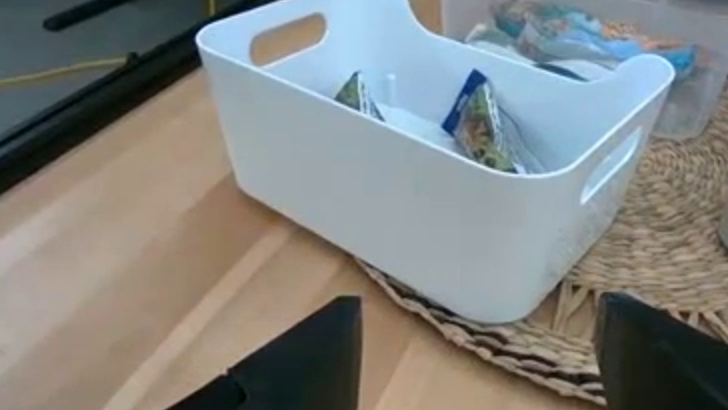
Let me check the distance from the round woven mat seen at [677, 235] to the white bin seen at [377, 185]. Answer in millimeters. 166 millimeters.
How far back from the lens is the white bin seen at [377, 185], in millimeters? 272 millimeters.
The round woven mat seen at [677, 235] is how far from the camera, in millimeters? 324 millimeters.
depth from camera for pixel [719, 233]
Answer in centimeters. 32.0 centimeters.
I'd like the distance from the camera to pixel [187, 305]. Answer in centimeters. 29.3 centimeters.
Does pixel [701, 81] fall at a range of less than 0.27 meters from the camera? No.
